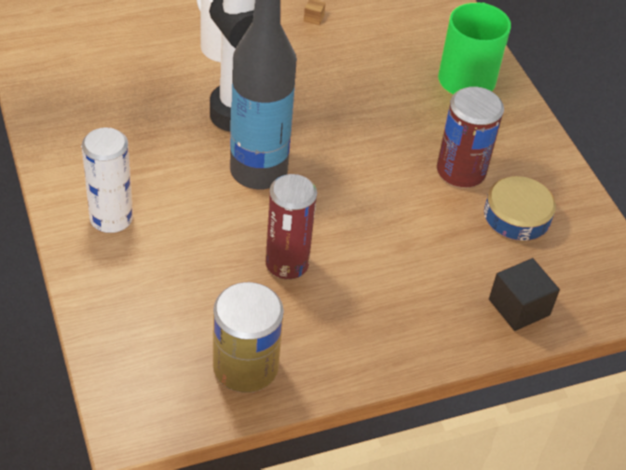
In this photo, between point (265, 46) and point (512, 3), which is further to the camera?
point (512, 3)

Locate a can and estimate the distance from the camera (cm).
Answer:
(469, 137), 143.1 cm

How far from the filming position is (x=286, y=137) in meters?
1.430

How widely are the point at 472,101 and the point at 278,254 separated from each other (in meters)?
0.313

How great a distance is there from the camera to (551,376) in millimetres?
2167

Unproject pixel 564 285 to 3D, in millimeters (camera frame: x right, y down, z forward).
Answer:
(303, 61, 1410)

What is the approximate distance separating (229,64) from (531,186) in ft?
1.347

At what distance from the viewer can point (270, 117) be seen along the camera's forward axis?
1.382 m

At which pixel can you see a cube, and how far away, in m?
(523,294), 1.329 m

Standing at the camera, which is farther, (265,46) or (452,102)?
(452,102)

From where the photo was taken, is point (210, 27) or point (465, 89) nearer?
point (465, 89)

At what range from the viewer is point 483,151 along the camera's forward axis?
1452 mm

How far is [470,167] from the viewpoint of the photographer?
57.87 inches

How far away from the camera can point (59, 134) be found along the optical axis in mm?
1515

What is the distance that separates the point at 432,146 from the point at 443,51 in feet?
0.480

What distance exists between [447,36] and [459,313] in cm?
41.8

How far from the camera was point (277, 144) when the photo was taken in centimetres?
142.3

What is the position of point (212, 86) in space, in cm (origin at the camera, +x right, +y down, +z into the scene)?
(-13.8, -20.5, 159.7)

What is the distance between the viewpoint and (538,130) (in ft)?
5.203

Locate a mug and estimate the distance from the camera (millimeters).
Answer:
(471, 54), 1559 millimeters
